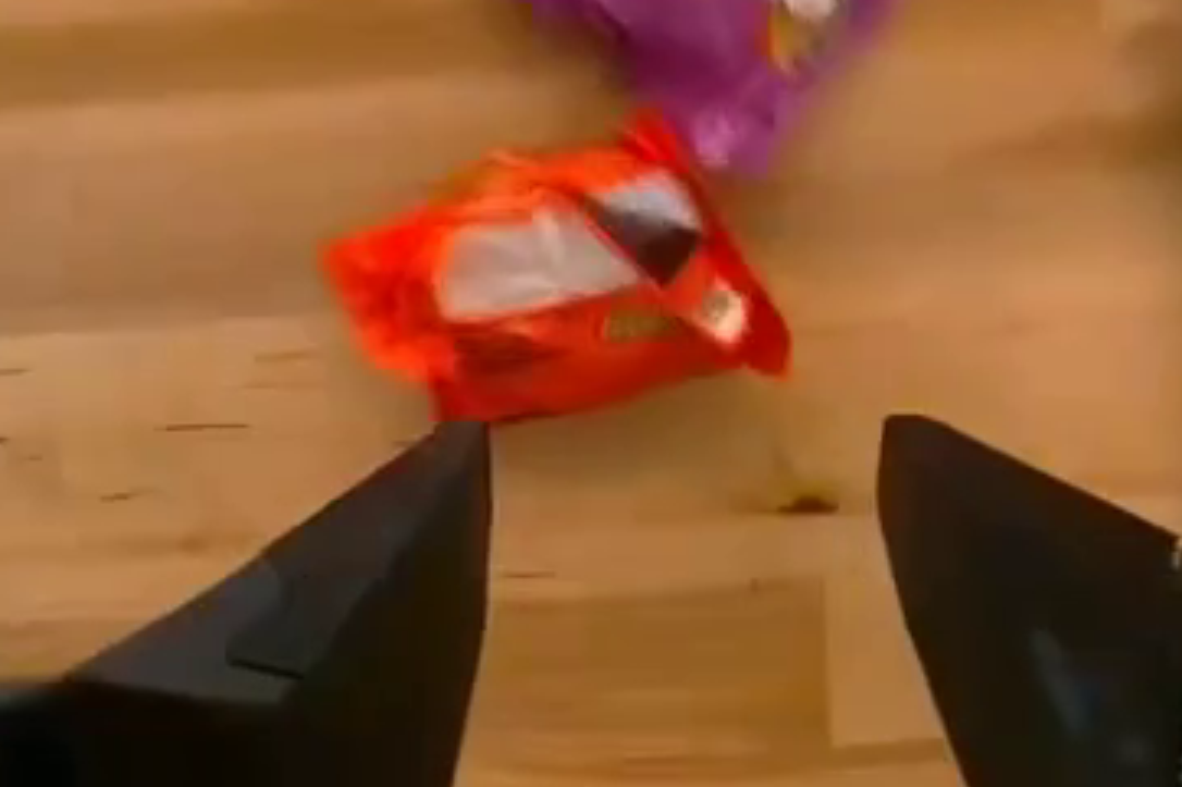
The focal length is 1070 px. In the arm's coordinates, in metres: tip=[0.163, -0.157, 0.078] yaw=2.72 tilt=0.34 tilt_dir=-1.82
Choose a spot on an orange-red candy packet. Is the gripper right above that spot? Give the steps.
Orange-red candy packet: pixel (559, 292)
Going straight down, the gripper lands at: (697, 378)
Gap right in the image ≈ -0.024 m
Gap up in the image ≈ 0.016 m
Image right, in the arm's axes = (cos(yaw), sin(yaw)) = (cos(2.72), sin(2.72)) = (-0.912, 0.409)
Image up, in the arm's axes = (-sin(yaw), cos(yaw)) = (-0.409, -0.912)
Move = gap right · image right + gap up · image up = -0.024 · (-0.912, 0.409) + 0.016 · (-0.409, -0.912) = (0.015, -0.024) m
Target = tip + move = (0.163, -0.157) + (0.015, -0.024) = (0.178, -0.181) m
Length of the move = √(0.015² + (-0.024)²) = 0.028 m
Lined up (within 0.02 m)? 0.028 ≥ 0.02, so no
